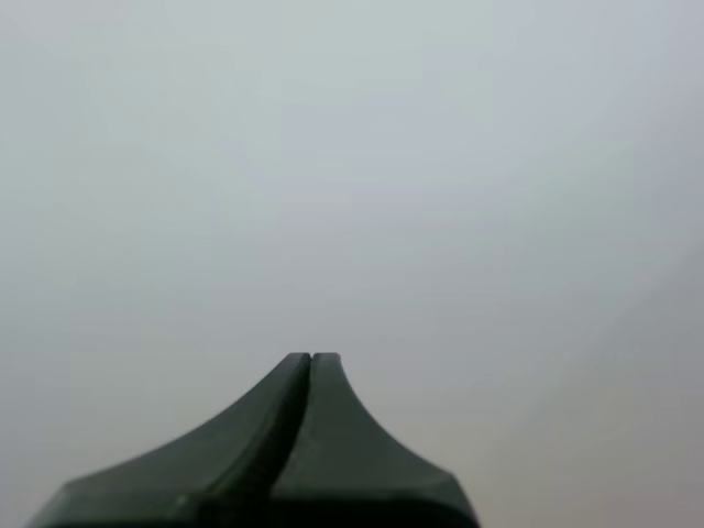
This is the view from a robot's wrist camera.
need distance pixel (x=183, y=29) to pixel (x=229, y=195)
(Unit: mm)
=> 184mm
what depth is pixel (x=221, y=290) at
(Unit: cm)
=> 43.5cm
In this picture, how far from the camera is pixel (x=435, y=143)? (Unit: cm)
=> 43.5cm
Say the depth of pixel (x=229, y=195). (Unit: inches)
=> 17.1in
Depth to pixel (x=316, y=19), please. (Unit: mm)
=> 438mm
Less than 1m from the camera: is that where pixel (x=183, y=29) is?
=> yes
